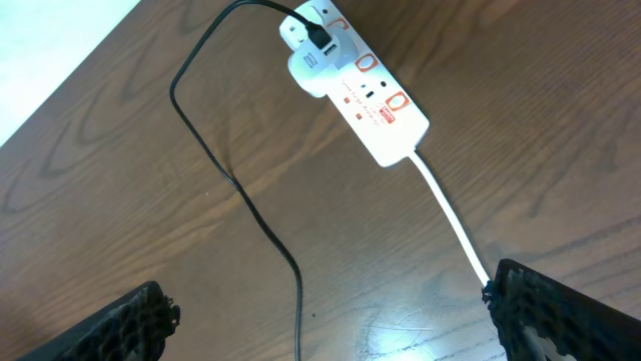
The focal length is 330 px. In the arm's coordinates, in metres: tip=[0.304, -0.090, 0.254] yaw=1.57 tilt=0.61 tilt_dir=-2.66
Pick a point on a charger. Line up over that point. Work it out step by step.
Charger: at (298, 311)
Going straight down, the gripper lands at: (395, 236)
Offset right in the image: about -0.109 m
Offset up in the image: about -0.089 m
Image right, in the arm's axes = (cos(yaw), sin(yaw)) = (cos(1.57), sin(1.57)) = (0.001, 1.000)
Image up, in the arm's axes = (-sin(yaw), cos(yaw)) = (-1.000, 0.001)
Move = offset right * image right + offset up * image up = -0.109 * (0.001, 1.000) + (-0.089) * (-1.000, 0.001) = (0.089, -0.109) m
New position = tip + move = (0.304, -0.090) + (0.089, -0.109) = (0.393, -0.199) m
Distance to move = sqrt(0.089^2 + (-0.109)^2) = 0.141 m
Lined up before moving (within 0.02 m)? 0.141 >= 0.02, so no
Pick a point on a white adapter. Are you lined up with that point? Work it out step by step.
White adapter: at (308, 66)
Going straight down, the gripper lands at: (395, 236)
Offset right in the image: about -0.076 m
Offset up in the image: about 0.169 m
Image right, in the arm's axes = (cos(yaw), sin(yaw)) = (cos(1.57), sin(1.57)) = (0.001, 1.000)
Image up, in the arm's axes = (-sin(yaw), cos(yaw)) = (-1.000, 0.001)
Move = offset right * image right + offset up * image up = -0.076 * (0.001, 1.000) + 0.169 * (-1.000, 0.001) = (-0.169, -0.076) m
New position = tip + move = (0.304, -0.090) + (-0.169, -0.076) = (0.135, -0.166) m
Distance to move = sqrt((-0.169)^2 + (-0.076)^2) = 0.185 m
Lined up (within 0.02 m)? 0.185 >= 0.02, so no
